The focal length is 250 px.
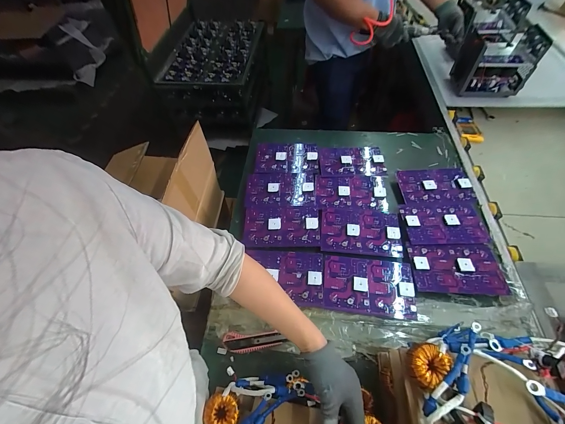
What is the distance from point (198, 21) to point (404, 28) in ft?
4.651

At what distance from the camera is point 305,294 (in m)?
0.567

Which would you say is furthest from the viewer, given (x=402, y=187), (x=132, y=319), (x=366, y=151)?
(x=366, y=151)

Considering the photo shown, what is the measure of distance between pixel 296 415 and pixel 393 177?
0.657m

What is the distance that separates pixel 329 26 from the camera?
0.917 meters

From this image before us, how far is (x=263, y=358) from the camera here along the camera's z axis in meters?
0.527

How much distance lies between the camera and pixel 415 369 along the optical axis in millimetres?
359

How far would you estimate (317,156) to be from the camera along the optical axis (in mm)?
786

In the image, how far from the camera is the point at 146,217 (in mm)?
291

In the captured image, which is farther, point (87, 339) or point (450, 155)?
point (450, 155)

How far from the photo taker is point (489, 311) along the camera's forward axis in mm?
548

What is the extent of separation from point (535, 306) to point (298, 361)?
54.0cm

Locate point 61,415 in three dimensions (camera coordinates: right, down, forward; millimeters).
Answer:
(-160, 147, 181)

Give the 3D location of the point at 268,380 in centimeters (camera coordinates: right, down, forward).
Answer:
(-2.6, 31.4, 46.5)

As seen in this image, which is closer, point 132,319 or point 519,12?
point 132,319

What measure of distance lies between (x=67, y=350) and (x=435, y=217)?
74.6cm

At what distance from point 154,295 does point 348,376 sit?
306mm

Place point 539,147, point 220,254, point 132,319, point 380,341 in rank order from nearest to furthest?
point 132,319 → point 220,254 → point 380,341 → point 539,147

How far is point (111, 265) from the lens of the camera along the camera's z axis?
239mm

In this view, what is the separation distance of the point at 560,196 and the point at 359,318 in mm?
869

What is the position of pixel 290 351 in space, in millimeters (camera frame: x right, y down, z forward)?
(17, 296, 532)

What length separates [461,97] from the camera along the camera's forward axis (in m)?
0.995

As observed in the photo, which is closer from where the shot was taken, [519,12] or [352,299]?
[352,299]
